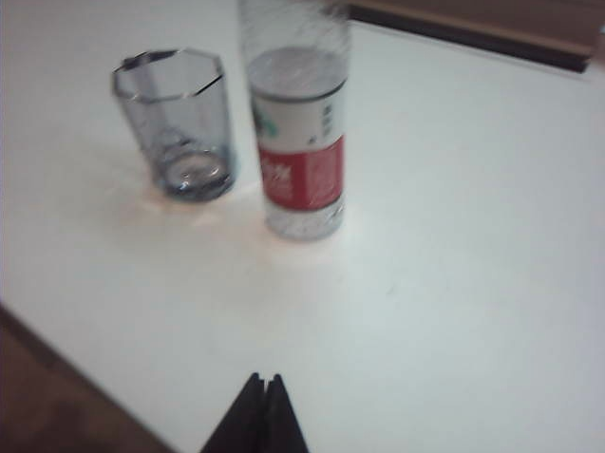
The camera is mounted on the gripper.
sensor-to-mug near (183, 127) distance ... 30.7 cm
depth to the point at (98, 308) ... 29.2 cm
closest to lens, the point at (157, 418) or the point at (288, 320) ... The point at (157, 418)
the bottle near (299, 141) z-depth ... 25.7 cm
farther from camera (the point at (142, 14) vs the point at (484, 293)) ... The point at (142, 14)
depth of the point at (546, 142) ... 40.3 cm
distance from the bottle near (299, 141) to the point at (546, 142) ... 27.3 cm
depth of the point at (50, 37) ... 60.3 cm
